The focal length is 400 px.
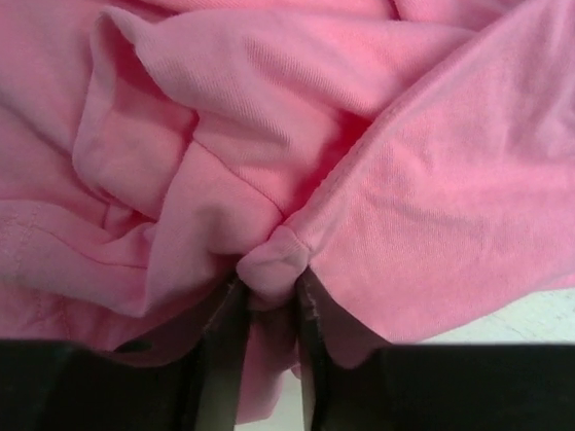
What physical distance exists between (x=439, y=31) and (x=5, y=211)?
141 mm

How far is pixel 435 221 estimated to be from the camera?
0.151 metres

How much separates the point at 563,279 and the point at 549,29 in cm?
11.6

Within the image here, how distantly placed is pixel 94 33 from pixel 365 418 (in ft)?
0.369

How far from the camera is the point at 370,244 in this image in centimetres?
14.8

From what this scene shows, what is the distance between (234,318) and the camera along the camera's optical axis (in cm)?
10.9

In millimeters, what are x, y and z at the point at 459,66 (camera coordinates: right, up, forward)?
(53, 46, 124)

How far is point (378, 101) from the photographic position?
0.409 ft

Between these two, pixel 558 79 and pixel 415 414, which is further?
pixel 558 79

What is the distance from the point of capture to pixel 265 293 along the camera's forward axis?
0.422 feet

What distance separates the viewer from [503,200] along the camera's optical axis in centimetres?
16.1

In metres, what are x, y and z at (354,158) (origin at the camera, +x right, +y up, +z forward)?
(0.021, 0.017, 0.125)

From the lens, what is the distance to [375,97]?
12.4cm

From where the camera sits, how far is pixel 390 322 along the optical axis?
0.539 ft

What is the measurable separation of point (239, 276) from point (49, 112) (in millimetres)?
72

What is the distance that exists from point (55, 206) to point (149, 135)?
0.117 ft

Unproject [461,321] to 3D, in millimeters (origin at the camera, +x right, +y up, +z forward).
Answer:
(76, -46, 173)

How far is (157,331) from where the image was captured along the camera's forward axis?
0.086 meters

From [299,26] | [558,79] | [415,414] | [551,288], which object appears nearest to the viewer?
[415,414]

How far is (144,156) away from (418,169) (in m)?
0.090

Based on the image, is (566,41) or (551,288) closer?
(566,41)

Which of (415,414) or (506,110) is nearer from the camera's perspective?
(415,414)

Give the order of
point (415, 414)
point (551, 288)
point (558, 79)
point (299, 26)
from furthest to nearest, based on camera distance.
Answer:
point (551, 288)
point (558, 79)
point (299, 26)
point (415, 414)
